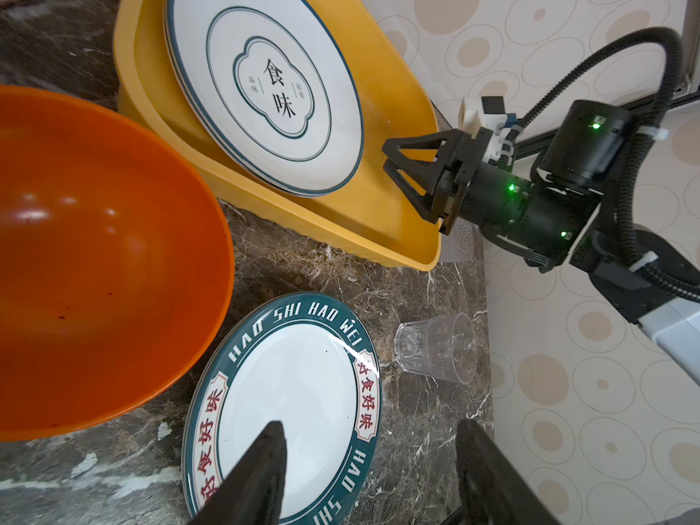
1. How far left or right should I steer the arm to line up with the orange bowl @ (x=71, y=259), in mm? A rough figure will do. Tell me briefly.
About 141 mm to the left, I think.
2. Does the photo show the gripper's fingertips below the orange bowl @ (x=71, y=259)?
Yes.
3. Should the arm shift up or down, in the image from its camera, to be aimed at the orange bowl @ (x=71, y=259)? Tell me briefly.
Nudge it up.
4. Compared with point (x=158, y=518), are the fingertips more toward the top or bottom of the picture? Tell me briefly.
The fingertips are closer to the top edge than point (x=158, y=518).
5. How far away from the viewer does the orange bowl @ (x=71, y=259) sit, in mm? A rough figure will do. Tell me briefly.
It's 143 mm away.
